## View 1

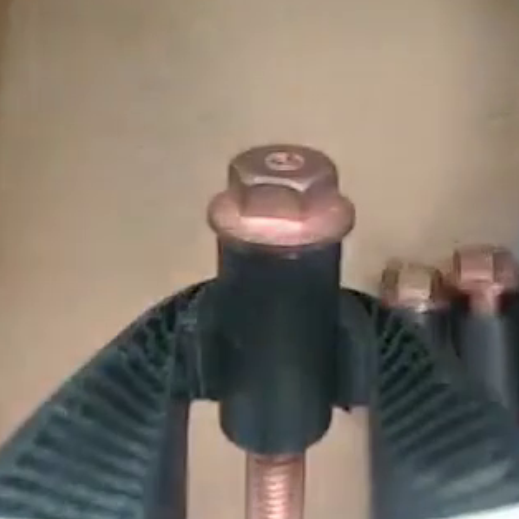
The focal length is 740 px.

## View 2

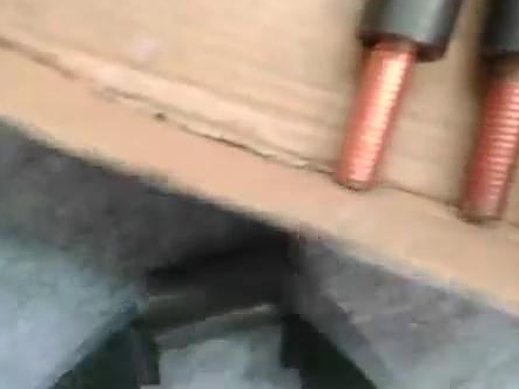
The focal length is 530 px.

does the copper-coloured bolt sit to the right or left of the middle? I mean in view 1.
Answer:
Right
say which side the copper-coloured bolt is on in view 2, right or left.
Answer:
Right
